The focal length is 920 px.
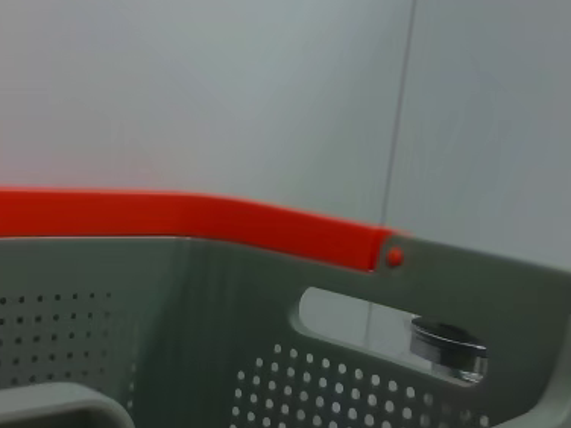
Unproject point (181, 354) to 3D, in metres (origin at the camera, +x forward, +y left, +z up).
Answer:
(0.513, 0.058, -0.078)

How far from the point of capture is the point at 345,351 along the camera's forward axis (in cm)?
47.7

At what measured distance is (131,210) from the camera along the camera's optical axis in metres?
0.485

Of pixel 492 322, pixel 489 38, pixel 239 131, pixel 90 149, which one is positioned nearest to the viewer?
pixel 492 322

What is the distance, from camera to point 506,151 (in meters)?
0.812

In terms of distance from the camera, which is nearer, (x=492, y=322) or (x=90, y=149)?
(x=492, y=322)

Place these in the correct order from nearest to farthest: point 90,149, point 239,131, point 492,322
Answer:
1. point 492,322
2. point 90,149
3. point 239,131

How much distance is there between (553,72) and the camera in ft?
2.794

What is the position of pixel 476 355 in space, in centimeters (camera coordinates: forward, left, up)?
(59.1, -11.9, -8.9)

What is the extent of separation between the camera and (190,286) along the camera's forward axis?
0.512 metres

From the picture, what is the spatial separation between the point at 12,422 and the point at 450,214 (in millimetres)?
634

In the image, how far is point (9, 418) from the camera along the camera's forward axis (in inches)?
5.73

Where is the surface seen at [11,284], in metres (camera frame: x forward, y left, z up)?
(0.438, 0.131, -0.034)

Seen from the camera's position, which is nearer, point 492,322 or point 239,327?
point 492,322

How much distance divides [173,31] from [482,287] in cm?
22.1

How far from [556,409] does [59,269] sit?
25.1cm

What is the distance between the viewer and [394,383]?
46.2cm

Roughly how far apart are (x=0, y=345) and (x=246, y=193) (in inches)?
7.59

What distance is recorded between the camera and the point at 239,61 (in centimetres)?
55.3

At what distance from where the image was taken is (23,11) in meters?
0.442

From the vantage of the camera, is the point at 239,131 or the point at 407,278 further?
the point at 239,131

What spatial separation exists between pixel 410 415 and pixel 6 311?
20.1cm

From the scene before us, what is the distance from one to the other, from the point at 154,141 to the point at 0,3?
11.9cm
